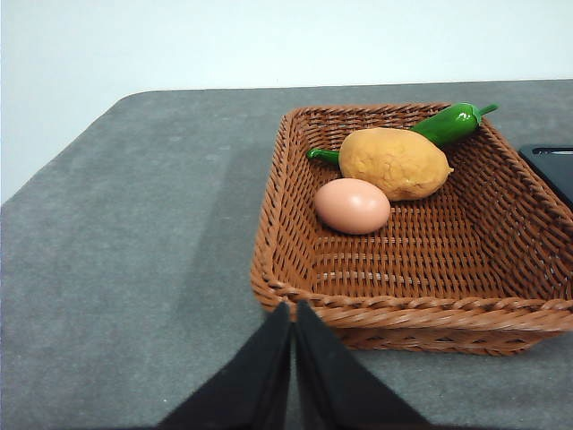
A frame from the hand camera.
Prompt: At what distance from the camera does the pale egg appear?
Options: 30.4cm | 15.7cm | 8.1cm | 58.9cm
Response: 30.4cm

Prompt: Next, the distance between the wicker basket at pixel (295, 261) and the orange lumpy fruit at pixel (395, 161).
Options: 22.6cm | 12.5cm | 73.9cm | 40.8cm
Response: 12.5cm

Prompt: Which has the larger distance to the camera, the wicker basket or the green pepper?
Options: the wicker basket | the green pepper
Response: the green pepper

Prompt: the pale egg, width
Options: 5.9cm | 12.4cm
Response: 5.9cm

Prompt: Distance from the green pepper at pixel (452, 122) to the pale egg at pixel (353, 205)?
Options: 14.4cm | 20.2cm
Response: 14.4cm

